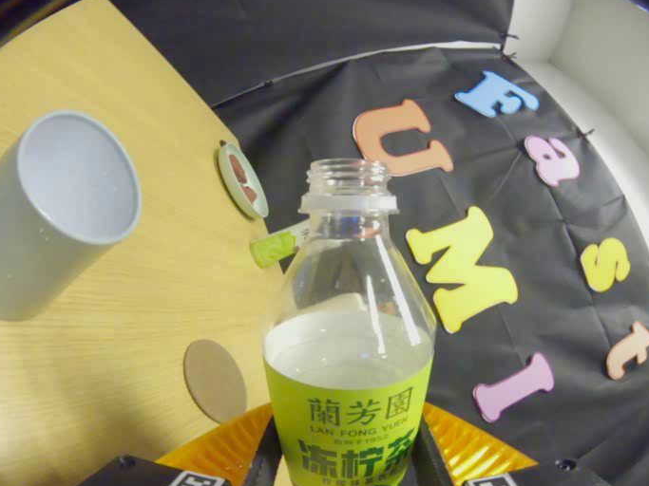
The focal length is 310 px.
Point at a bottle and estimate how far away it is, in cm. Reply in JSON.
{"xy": [348, 344], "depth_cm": 9.2}
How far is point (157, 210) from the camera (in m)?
0.309
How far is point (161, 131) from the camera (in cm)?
36.8
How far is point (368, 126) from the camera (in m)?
0.880
